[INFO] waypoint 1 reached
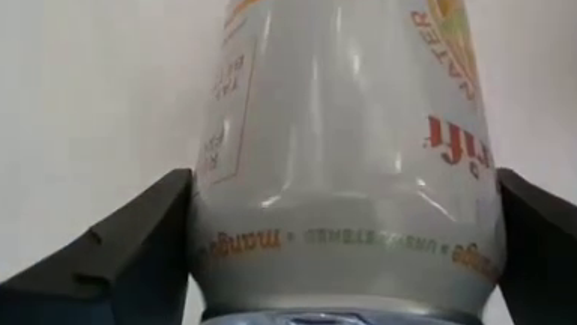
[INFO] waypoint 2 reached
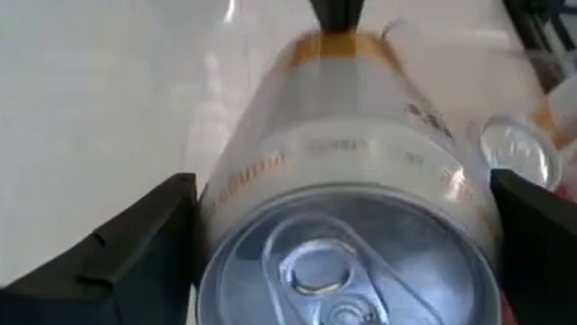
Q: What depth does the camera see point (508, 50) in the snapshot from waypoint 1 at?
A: 26.2 cm.
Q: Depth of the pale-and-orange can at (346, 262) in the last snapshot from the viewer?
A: 9.3 cm.
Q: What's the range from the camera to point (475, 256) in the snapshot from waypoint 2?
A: 8.8 cm.
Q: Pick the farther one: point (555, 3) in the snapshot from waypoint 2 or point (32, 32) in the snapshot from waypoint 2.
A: Point (555, 3) in the snapshot from waypoint 2.
